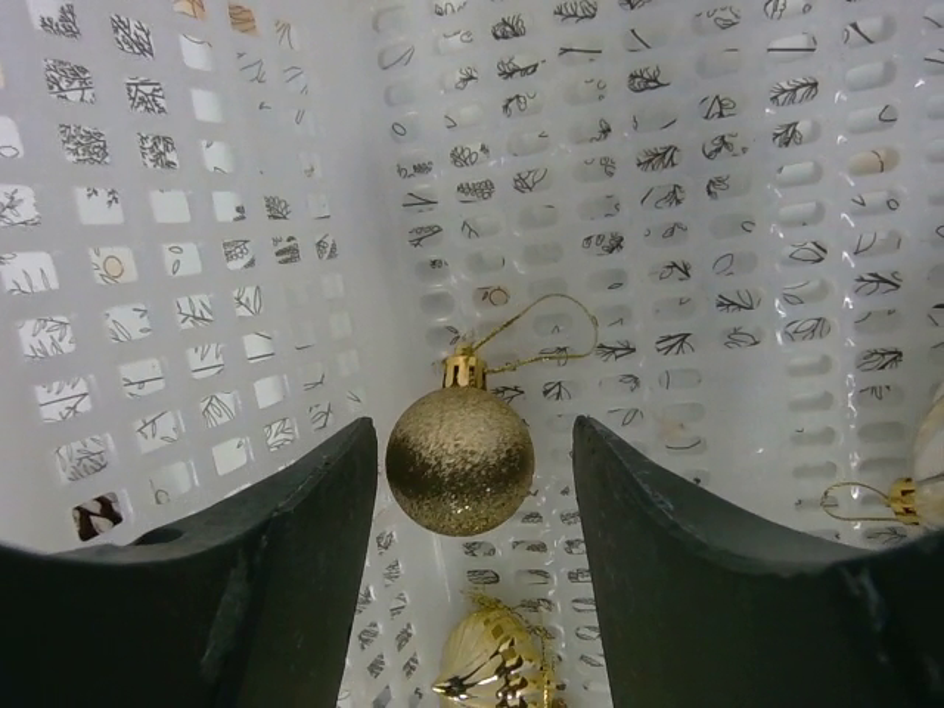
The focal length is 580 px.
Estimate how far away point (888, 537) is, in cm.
15.4
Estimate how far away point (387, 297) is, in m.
0.171
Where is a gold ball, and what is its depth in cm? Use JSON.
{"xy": [460, 450], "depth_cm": 12.9}
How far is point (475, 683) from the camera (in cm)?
15.4
